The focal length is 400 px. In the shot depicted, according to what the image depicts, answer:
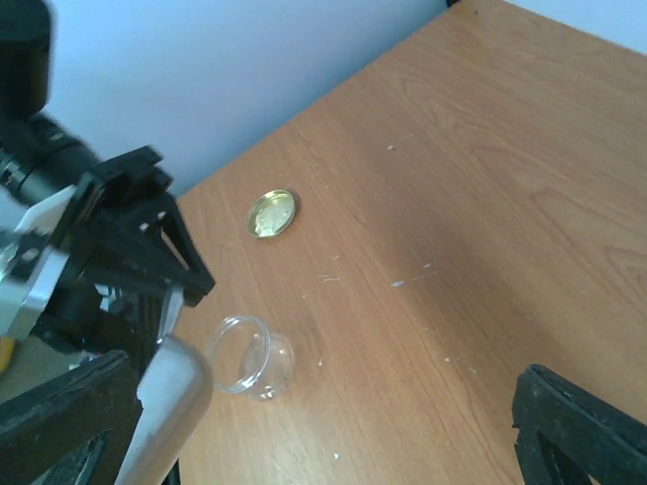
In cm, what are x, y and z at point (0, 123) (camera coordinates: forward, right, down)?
(24.5, -20.2, -7.4)

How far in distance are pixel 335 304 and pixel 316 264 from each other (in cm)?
6.9

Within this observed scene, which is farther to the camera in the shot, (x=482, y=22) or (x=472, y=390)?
(x=482, y=22)

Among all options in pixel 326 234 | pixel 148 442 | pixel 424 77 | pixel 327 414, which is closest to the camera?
pixel 148 442

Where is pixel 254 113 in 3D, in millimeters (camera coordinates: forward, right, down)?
(756, -134, -245)

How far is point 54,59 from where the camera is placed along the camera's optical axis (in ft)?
1.96

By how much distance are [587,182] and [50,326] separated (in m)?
0.65

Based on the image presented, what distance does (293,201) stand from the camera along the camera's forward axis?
23.46 inches

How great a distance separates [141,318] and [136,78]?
0.39 m

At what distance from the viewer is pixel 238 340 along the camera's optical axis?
51.0cm

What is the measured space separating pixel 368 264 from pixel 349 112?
0.30 meters

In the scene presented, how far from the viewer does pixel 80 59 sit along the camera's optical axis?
60.9 cm

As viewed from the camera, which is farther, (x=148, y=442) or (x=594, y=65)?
(x=594, y=65)

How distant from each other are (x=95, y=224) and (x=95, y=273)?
35 mm

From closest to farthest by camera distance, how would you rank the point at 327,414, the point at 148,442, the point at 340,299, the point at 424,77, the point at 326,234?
the point at 148,442 → the point at 327,414 → the point at 340,299 → the point at 326,234 → the point at 424,77

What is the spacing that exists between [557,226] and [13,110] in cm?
45.4

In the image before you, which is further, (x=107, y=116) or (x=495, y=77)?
(x=107, y=116)

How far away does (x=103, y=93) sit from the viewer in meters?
0.65

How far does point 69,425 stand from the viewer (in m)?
0.07

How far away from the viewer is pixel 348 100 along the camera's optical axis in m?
0.68

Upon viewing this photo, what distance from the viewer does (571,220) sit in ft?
1.28

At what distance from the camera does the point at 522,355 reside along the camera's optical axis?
0.35 metres

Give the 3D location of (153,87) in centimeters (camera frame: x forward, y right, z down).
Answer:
(66.9, -29.1, -26.3)
